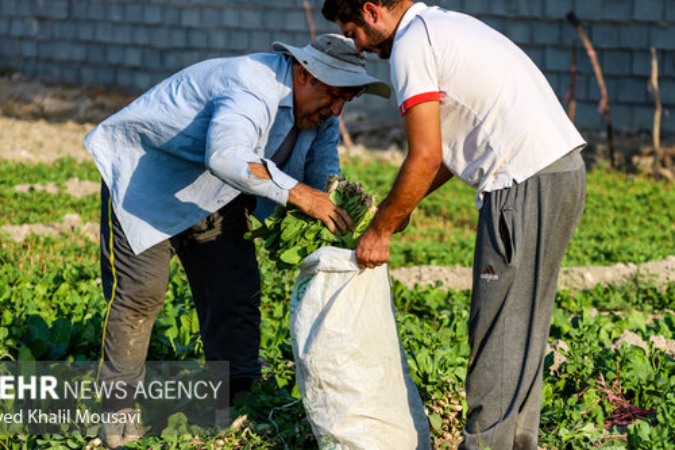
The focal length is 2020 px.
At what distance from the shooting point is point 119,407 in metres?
8.10

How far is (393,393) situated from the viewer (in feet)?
24.4

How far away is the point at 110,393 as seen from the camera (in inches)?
317

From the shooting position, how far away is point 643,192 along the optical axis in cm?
2002

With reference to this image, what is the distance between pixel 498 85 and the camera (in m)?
6.81

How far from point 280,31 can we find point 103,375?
69.1 feet

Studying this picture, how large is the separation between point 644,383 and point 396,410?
1.87 m

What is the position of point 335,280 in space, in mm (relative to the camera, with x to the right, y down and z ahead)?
(-7, 198, 7206)

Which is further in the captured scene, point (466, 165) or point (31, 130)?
point (31, 130)

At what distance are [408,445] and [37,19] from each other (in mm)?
28352

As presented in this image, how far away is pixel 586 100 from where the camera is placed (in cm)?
2348

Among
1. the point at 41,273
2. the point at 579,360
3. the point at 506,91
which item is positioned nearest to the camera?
the point at 506,91

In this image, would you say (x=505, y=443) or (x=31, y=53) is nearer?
(x=505, y=443)

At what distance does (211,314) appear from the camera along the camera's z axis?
854 cm

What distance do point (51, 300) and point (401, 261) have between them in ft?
13.7

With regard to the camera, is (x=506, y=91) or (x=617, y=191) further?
(x=617, y=191)

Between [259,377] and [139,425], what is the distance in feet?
2.69

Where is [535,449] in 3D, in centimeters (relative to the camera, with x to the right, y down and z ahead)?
(71, 80, 722)

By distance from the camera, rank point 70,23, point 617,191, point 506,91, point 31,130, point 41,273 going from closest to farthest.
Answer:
1. point 506,91
2. point 41,273
3. point 617,191
4. point 31,130
5. point 70,23

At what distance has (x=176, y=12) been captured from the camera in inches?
1227

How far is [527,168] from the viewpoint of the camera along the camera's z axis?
686cm

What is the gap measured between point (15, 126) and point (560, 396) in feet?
66.4

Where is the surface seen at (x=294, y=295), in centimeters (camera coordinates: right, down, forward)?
(-16, 26, 751)
